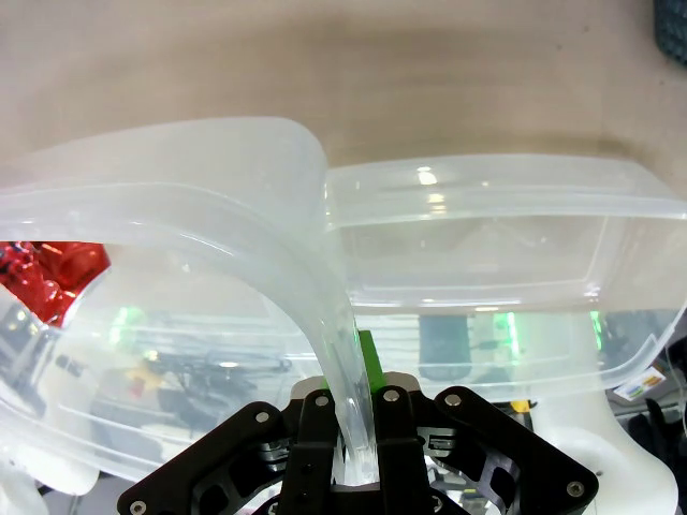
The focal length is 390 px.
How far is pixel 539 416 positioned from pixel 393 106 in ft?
1.35

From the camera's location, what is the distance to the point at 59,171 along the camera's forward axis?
0.32 metres

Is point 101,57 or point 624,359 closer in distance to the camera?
point 101,57

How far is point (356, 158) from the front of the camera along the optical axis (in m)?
0.29

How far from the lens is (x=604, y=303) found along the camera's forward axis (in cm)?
36.3

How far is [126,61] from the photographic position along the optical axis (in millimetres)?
244

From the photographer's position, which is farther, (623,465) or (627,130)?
(623,465)

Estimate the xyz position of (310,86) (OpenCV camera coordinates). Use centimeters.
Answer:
(-2.3, -12.6, 25.4)

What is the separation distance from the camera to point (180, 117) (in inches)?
10.90

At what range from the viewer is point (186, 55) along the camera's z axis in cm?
24.1

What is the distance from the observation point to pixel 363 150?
285 millimetres

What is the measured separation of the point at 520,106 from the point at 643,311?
30.8cm

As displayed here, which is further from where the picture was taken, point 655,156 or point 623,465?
point 623,465

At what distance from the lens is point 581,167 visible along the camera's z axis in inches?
10.18

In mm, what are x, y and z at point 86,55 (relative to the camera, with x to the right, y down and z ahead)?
(-213, -174, 238)

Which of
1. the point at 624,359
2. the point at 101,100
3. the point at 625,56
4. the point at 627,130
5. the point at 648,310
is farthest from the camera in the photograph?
the point at 648,310

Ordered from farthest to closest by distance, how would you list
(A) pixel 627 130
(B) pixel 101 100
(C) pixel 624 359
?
(C) pixel 624 359 → (B) pixel 101 100 → (A) pixel 627 130

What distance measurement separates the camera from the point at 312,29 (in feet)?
0.74

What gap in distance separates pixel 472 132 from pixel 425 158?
0.04m

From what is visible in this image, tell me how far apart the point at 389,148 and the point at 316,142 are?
5.5 centimetres

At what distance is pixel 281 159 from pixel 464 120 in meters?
0.14

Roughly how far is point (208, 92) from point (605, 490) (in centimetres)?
55.5

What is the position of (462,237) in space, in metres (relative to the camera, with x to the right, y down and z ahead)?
(0.103, -0.024, 0.329)
